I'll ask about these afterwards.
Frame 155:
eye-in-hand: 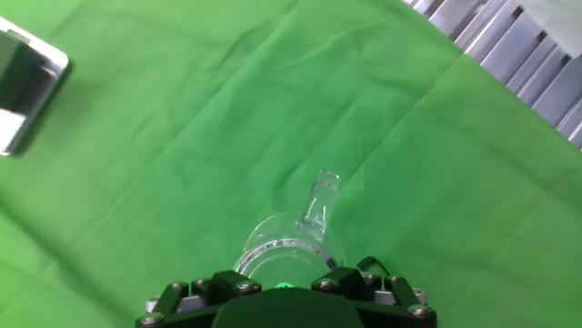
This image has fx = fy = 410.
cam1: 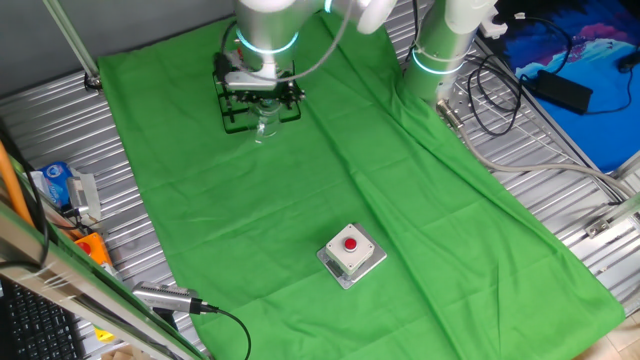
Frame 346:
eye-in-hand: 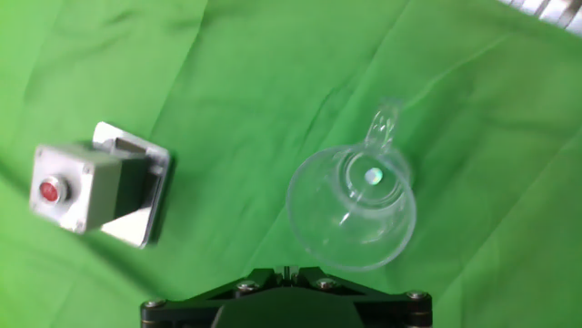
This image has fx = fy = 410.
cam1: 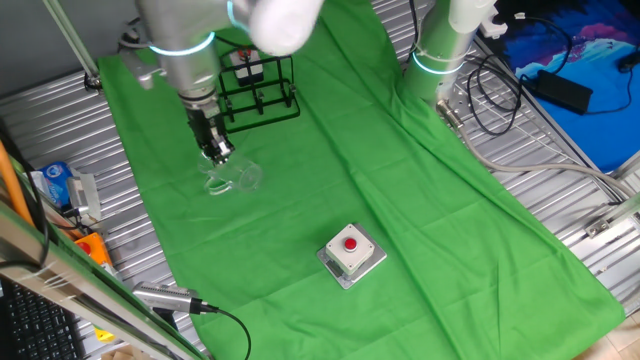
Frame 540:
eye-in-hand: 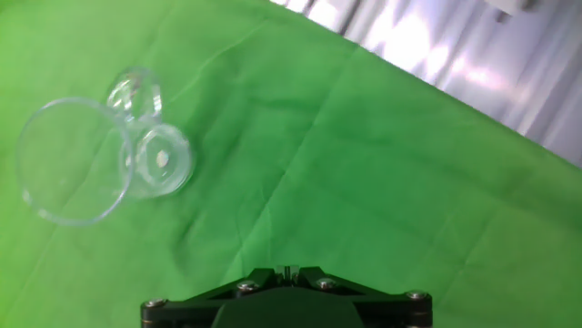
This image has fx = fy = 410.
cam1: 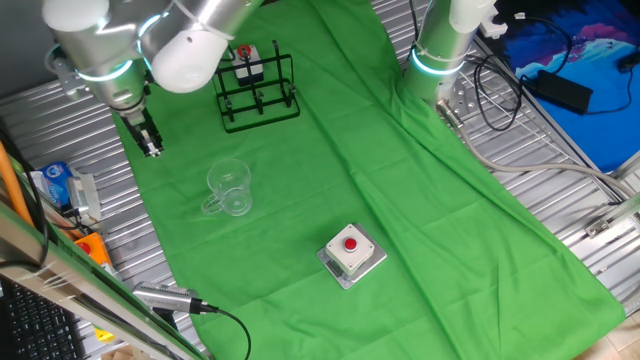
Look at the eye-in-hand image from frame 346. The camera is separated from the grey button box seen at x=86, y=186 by 405 millimeters.
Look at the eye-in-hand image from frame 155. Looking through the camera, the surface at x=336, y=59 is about 445 millimeters away.
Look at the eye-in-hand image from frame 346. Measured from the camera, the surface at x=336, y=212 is 423 millimeters away.
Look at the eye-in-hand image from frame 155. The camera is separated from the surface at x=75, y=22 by 419 millimeters.
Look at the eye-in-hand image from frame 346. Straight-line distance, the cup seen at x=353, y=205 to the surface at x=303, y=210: 55 millimeters.
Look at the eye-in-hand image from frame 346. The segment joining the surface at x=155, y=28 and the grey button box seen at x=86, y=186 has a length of 186 millimeters.
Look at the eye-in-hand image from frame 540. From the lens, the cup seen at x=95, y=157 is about 438 millimeters away.
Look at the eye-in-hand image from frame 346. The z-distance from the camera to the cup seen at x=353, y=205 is 414 millimeters.
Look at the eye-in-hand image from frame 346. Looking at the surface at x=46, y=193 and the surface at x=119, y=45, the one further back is the surface at x=119, y=45.
